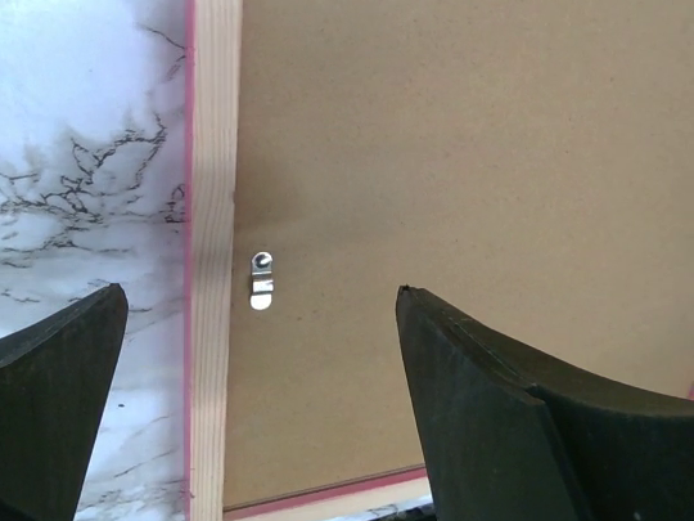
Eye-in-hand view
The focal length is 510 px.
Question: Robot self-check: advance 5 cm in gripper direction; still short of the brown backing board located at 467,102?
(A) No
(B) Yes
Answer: B

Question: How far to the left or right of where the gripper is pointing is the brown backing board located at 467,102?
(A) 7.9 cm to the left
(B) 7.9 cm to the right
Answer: B

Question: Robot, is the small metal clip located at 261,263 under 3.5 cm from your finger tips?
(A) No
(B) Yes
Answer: A

